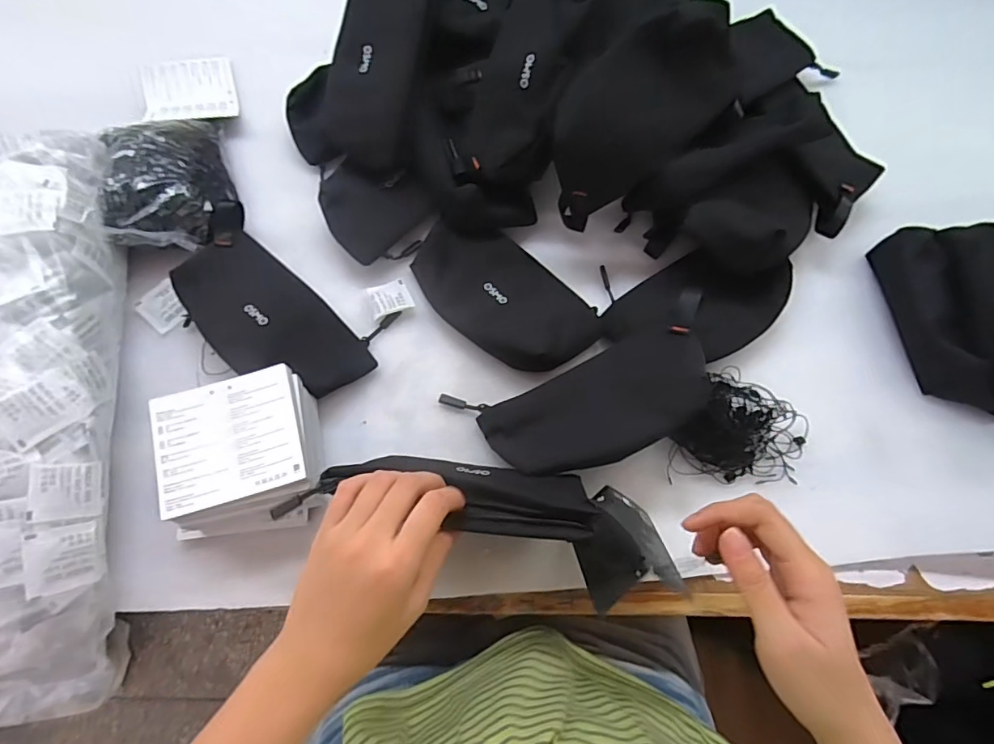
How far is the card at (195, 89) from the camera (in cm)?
55.0
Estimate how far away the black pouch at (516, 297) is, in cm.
46.8
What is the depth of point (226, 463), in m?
0.36
